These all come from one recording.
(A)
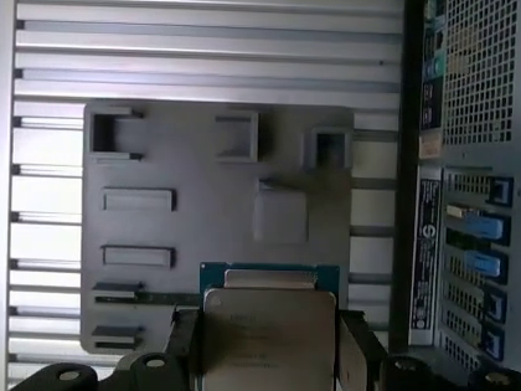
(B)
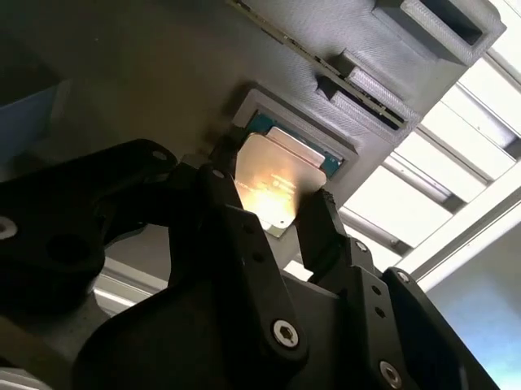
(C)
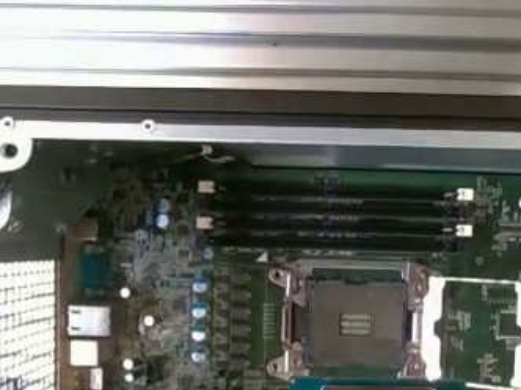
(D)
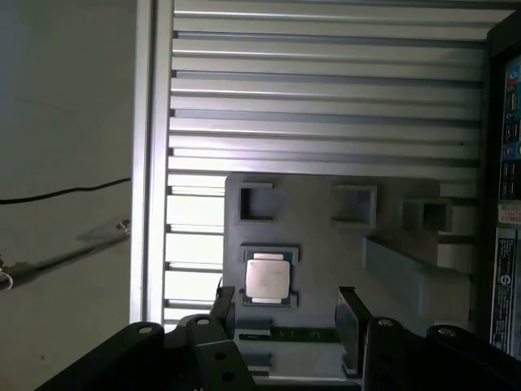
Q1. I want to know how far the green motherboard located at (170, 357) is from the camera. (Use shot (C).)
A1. approx. 370 millimeters

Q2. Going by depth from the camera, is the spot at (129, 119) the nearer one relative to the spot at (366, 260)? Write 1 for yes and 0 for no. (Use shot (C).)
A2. 1

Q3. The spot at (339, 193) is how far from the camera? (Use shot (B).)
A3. approx. 167 millimeters

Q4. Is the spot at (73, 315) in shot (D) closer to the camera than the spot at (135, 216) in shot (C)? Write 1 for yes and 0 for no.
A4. 0

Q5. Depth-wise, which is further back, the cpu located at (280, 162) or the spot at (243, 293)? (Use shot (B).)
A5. the cpu located at (280, 162)

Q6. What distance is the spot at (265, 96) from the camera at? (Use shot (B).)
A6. approx. 132 millimeters

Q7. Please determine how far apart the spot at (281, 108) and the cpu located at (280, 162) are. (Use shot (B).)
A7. approx. 23 millimeters

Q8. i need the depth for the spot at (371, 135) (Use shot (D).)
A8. approx. 327 millimeters

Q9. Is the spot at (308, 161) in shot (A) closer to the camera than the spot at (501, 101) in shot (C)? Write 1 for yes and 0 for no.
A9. 0

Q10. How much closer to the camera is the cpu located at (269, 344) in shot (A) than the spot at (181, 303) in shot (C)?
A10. 213 millimeters

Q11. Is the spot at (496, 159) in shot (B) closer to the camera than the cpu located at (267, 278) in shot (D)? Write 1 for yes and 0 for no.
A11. 1

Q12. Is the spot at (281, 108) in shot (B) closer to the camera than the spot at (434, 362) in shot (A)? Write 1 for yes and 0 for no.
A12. 1

